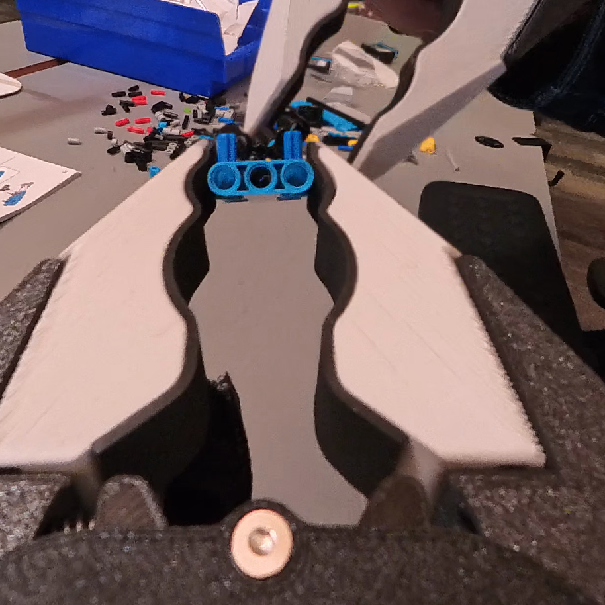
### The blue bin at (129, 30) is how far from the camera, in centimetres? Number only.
55.3

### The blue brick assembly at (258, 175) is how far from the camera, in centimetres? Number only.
11.8

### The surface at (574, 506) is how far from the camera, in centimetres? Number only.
6.6

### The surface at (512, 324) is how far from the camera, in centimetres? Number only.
8.5

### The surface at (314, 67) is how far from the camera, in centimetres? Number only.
73.9

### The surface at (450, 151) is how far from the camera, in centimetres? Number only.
58.7

